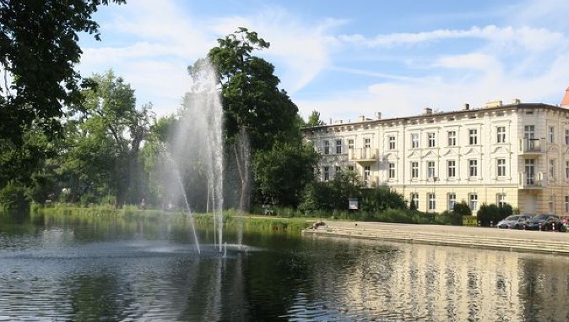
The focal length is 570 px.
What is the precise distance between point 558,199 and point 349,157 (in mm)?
25111

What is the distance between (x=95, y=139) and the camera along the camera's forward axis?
79024 mm

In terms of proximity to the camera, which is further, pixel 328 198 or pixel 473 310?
pixel 328 198

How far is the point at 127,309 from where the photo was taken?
16.1 meters

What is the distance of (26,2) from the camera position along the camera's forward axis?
40.0ft

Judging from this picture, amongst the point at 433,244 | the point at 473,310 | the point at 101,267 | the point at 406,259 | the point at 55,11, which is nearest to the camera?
the point at 55,11

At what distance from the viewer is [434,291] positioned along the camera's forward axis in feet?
66.5

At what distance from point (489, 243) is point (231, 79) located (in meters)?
34.2

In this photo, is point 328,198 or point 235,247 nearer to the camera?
point 235,247

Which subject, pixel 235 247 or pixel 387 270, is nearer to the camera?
pixel 387 270

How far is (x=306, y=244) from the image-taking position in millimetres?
38331

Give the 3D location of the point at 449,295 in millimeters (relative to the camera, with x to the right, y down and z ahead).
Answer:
(5605, 4563, 19708)

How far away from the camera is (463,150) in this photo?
64.8 m

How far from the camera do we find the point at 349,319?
51.2 feet

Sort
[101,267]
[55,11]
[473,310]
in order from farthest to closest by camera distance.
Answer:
[101,267]
[473,310]
[55,11]

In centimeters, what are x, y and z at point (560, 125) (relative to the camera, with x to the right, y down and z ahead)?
(2947, -378, 6222)

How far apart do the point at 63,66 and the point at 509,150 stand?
55.7 m

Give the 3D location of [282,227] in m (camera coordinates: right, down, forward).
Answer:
(-0.20, 6.16, 53.00)

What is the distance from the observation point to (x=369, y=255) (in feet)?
105

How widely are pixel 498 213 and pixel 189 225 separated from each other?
31.0m

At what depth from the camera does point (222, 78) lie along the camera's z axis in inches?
2548

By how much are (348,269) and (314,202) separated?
3762cm

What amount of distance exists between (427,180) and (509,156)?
9.89m
